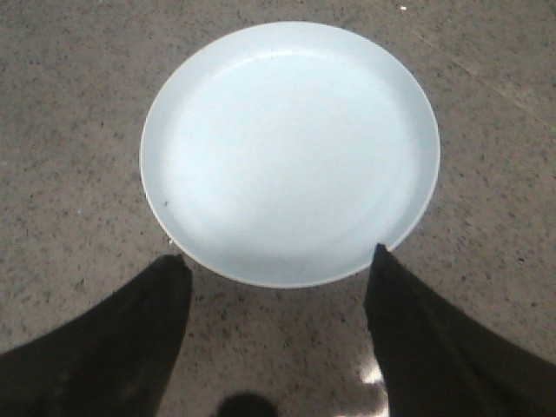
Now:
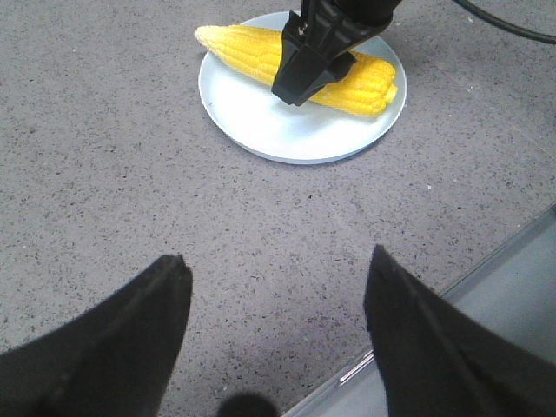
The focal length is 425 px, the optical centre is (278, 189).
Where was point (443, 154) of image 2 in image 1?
[500, 220]
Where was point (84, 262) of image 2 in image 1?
out of view
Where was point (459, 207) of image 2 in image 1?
[535, 306]
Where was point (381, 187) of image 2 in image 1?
hidden
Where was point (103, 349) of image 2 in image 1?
on the gripper
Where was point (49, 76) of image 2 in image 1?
out of view
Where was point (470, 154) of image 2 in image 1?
[537, 213]
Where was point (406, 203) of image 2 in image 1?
hidden
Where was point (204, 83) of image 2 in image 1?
[153, 176]
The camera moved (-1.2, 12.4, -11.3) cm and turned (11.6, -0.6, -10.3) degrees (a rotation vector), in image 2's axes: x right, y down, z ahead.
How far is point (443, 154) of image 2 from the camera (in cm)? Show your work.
Same point in image 1: (500, 220)
Lens distortion: small
Corrected for the turn = (500, 220) rotated by (-11.6, 0.6, 10.3) degrees = (499, 352)
Parallax in y = 352 - 154 = 198 px
Pixels from centre = 352 - 189 = 163 px
Depth = (focal length · move down - pixels from centre · move ahead) / parallax = (425 · 12.4 - 163 · (-11.3)) / 198 = (5270 - (-1841.9)) / 198 = 7111.9 / 198 = 35.9 cm
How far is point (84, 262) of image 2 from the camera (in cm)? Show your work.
Same point in image 1: out of view, so can't triangulate
Depth by eye ≈ 30.3 cm
